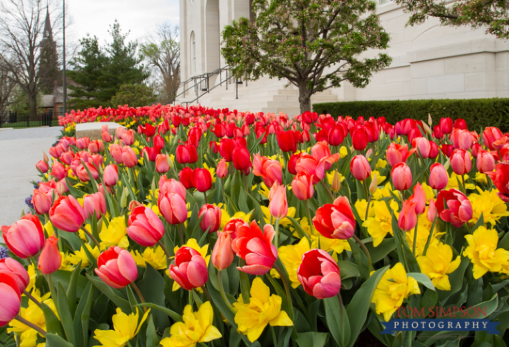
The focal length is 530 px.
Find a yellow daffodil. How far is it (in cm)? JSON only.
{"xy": [260, 311], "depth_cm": 76.5}
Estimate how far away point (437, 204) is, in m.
0.807
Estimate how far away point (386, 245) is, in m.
0.813
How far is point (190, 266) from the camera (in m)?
0.744
